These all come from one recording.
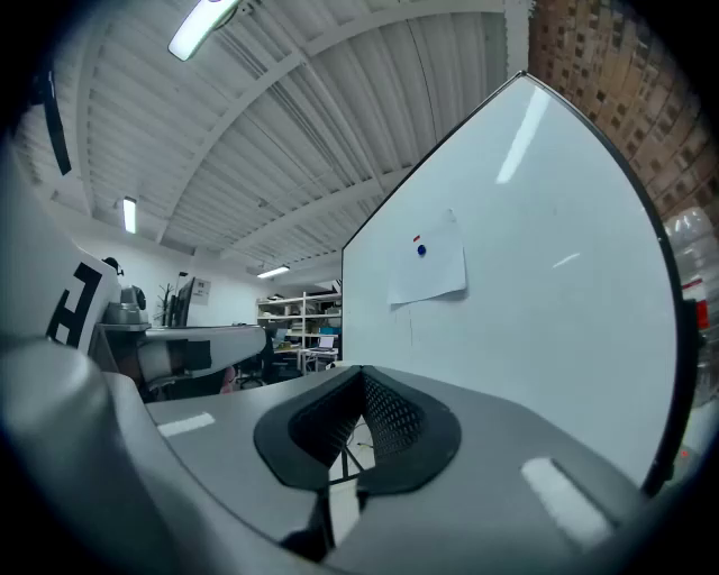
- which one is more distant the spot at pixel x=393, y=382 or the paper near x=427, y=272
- the paper near x=427, y=272
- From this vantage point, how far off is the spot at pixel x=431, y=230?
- 16.9 inches
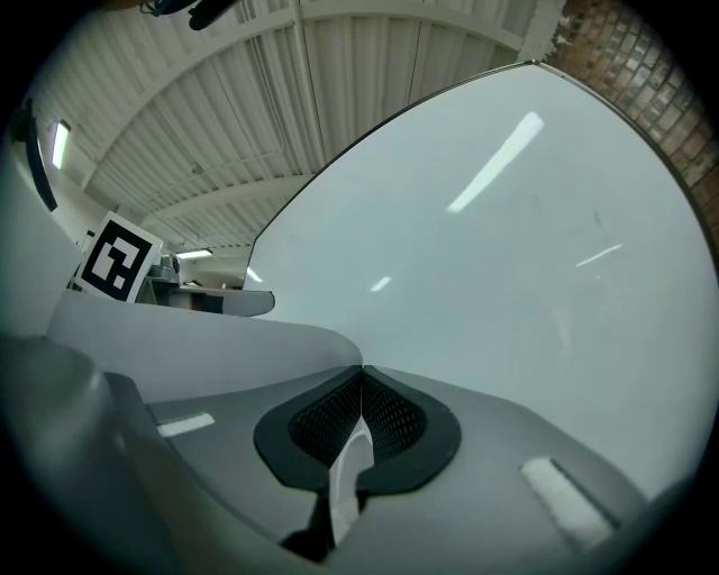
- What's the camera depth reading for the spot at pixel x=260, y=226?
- 97.8 inches
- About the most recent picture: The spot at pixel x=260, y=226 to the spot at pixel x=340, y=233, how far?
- 113.0 inches
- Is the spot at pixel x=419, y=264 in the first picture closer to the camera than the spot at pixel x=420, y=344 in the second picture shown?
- no
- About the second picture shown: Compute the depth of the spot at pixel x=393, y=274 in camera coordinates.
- 7.5 inches
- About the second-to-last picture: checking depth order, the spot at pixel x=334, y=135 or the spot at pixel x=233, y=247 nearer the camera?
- the spot at pixel x=334, y=135
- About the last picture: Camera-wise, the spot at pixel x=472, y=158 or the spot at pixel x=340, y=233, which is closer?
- the spot at pixel x=472, y=158
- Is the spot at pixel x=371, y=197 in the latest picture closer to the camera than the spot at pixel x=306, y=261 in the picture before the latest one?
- yes
